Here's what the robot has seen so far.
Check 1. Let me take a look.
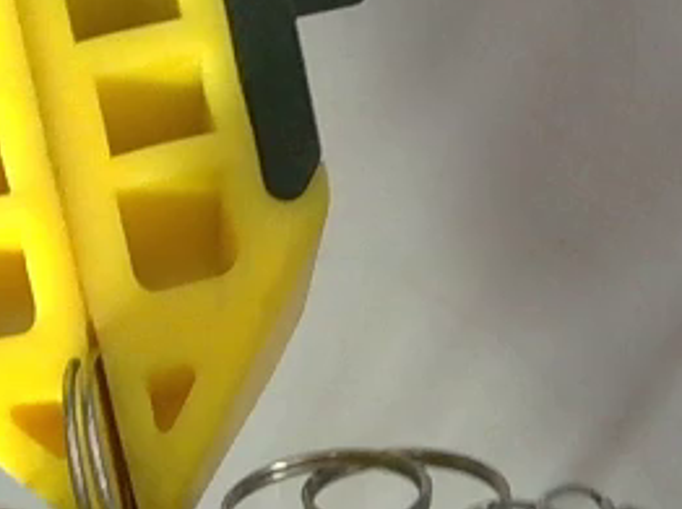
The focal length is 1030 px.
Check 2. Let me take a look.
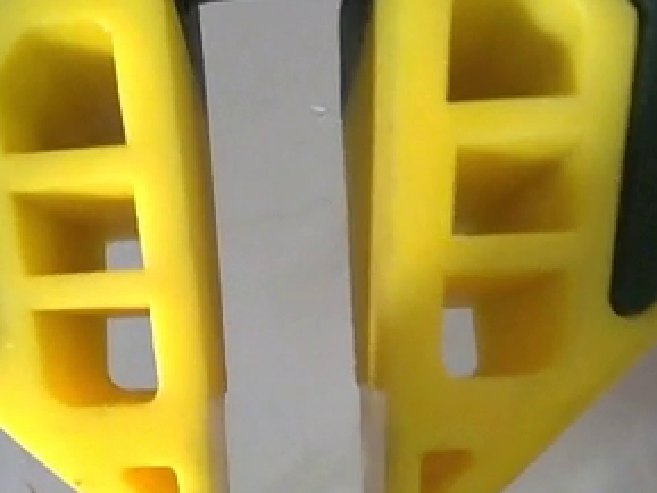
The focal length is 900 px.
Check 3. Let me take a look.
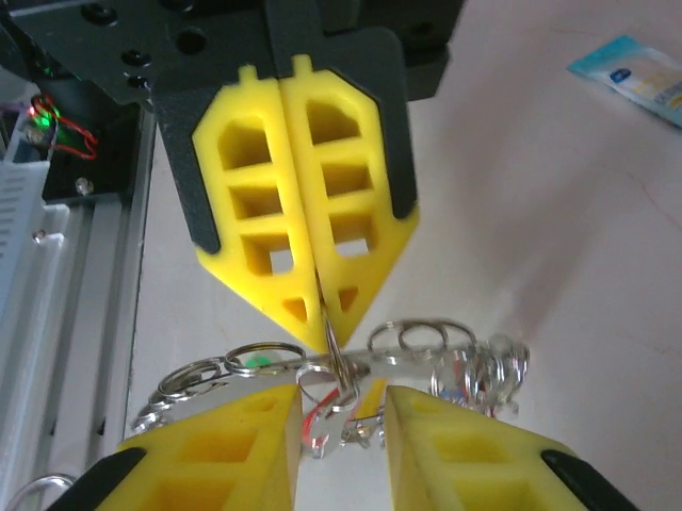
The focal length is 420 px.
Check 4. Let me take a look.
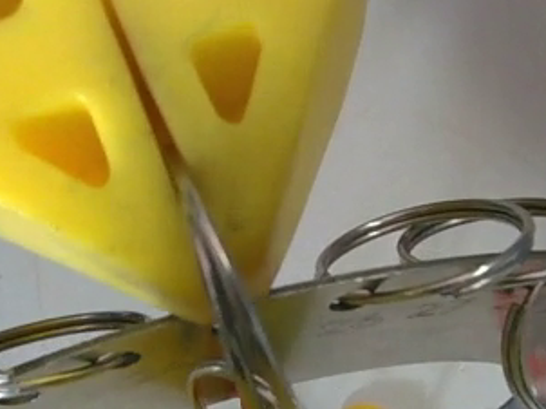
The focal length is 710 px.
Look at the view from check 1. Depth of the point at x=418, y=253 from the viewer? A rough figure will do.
It's about 36 centimeters away.
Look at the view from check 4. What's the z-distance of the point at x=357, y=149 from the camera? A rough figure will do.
Close to 29 centimeters.
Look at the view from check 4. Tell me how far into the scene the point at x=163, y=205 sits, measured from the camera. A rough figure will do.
I'd say 5 centimeters.
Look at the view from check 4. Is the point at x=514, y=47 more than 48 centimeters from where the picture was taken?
No.
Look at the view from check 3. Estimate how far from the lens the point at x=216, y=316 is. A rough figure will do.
Around 29 centimeters.
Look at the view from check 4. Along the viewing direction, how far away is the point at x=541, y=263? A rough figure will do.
About 10 centimeters.
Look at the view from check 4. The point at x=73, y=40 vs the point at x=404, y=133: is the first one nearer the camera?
Yes.
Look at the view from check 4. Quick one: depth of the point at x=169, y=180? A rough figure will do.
It's about 5 centimeters away.
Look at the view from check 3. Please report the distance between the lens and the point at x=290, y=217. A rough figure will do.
9 centimeters or so.
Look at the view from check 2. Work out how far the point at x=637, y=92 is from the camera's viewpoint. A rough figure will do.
Estimated at 8 centimeters.
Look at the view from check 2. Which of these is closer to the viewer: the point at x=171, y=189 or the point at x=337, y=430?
The point at x=171, y=189, it seems.
